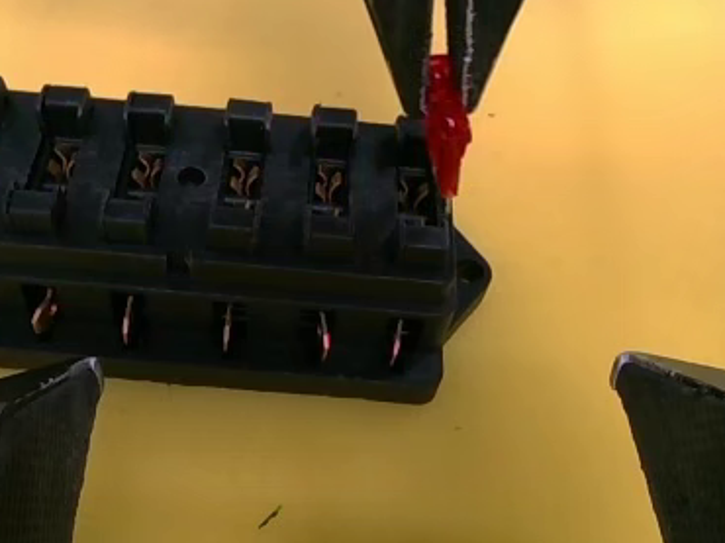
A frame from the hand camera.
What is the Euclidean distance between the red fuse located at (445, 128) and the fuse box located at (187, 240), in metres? 0.045 metres
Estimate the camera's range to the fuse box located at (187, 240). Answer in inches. 5.0 inches
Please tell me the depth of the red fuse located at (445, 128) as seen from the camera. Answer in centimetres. 12.2 centimetres
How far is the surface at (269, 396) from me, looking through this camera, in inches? 5.6 inches
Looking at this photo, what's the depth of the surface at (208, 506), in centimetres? 12.7 centimetres
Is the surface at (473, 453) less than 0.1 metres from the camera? no
